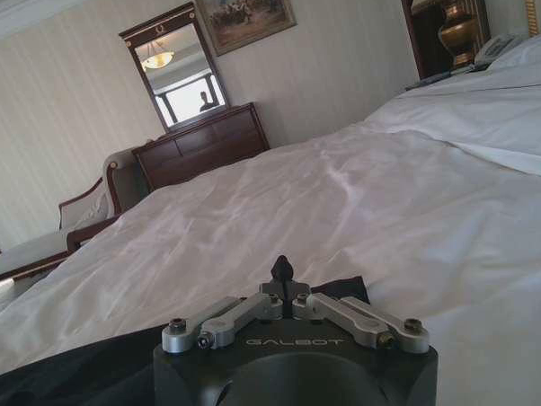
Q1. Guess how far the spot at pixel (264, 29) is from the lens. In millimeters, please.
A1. 3237 mm

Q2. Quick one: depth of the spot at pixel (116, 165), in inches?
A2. 112.6 in

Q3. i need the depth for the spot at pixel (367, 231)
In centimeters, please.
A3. 51.4 cm

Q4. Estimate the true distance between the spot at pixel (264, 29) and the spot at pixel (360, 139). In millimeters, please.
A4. 2499 mm

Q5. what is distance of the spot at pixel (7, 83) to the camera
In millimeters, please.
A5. 3366 mm

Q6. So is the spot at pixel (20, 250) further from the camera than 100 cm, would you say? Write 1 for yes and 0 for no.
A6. 1

